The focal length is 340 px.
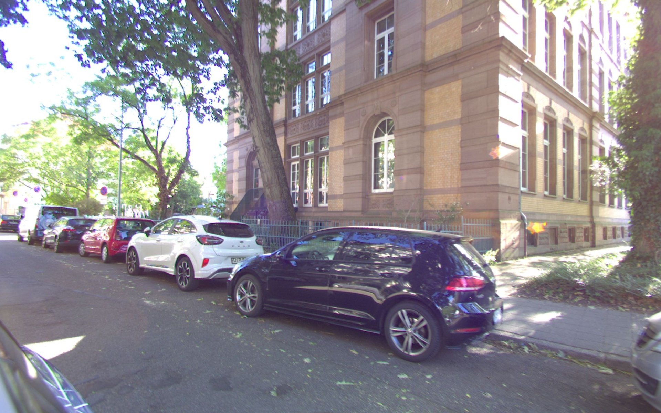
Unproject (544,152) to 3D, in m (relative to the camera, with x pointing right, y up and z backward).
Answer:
(8.30, 1.94, -13.00)

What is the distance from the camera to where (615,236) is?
19.6m

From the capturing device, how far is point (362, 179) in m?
14.3

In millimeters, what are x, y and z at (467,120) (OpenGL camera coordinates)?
(4571, 2654, -11081)

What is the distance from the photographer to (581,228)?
15.3 metres

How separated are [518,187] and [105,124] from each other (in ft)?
66.4

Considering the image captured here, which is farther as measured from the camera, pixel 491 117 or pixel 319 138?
pixel 319 138

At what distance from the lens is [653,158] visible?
277 inches

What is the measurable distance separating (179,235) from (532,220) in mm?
11215

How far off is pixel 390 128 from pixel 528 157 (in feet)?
16.9

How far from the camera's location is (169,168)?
980 inches

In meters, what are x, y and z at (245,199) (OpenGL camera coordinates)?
(-4.55, 0.32, -19.66)

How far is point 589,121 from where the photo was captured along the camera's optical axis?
55.8ft

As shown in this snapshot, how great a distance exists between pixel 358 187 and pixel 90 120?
15213 mm

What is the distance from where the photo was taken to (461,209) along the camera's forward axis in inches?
417

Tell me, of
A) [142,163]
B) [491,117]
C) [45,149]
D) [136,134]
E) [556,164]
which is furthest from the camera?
[45,149]

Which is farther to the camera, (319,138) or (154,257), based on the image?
(319,138)

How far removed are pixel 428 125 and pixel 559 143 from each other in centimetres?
616

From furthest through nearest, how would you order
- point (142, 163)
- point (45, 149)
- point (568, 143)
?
point (45, 149)
point (142, 163)
point (568, 143)

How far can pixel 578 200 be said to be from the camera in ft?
51.0

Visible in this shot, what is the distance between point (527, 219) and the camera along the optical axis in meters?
11.2

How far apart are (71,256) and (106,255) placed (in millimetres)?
2382
